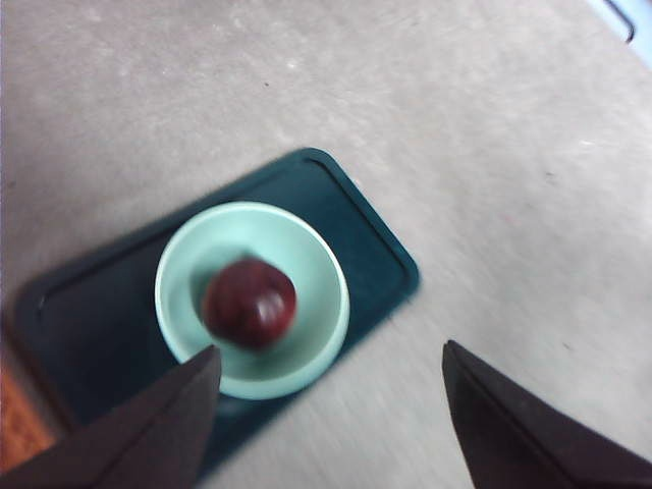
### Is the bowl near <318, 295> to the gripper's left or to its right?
Left.

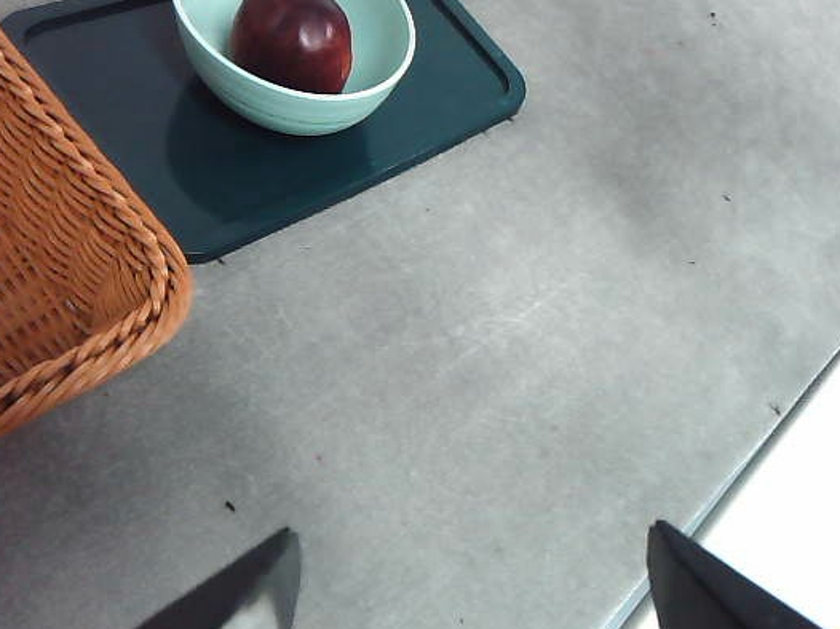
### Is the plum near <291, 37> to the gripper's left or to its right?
Left.

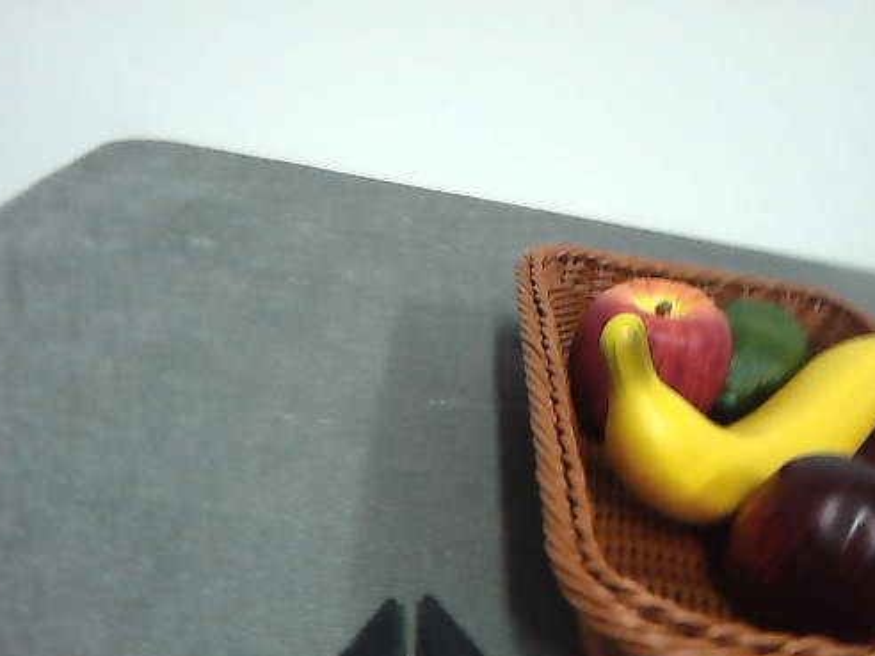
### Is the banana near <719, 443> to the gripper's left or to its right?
Right.

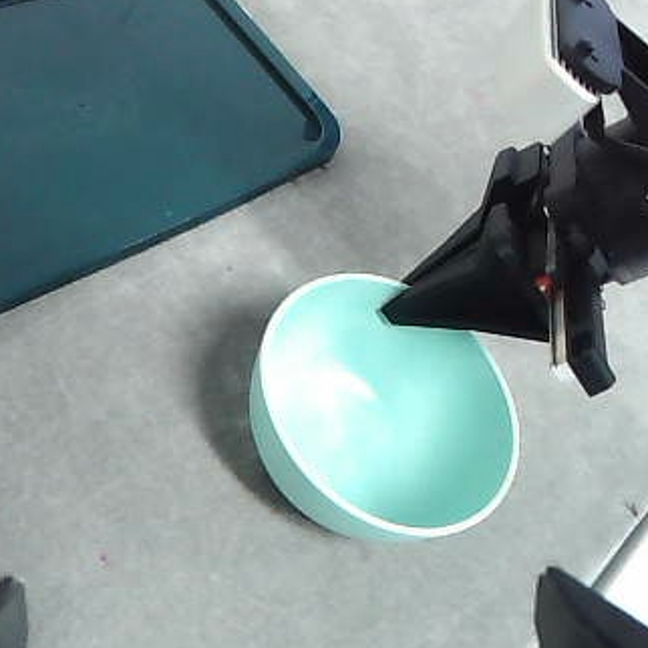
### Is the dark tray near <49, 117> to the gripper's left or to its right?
Left.

